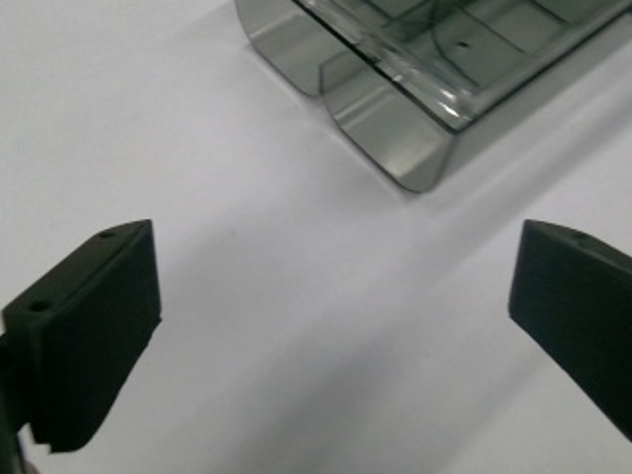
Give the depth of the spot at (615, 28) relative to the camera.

Maybe 0.200 metres.

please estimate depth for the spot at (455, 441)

0.130 metres.

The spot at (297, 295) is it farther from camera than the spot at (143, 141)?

No

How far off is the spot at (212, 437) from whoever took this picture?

0.131 metres, roughly.

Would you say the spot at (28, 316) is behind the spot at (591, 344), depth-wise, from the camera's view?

No

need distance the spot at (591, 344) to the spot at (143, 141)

I'd say 0.170 metres.

